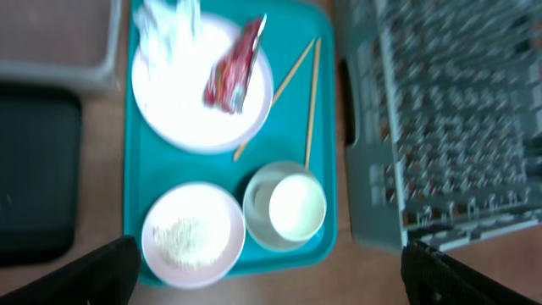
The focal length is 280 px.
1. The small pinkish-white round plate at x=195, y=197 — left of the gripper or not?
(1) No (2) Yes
(2)
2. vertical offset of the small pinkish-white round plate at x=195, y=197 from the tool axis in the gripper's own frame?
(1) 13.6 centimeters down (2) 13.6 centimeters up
(1)
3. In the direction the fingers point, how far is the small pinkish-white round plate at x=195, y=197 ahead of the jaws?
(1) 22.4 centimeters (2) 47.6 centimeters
(1)
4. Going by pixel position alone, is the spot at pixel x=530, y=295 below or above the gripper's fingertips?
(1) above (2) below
(2)
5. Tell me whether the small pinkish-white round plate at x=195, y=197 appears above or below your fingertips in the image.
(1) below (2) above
(2)
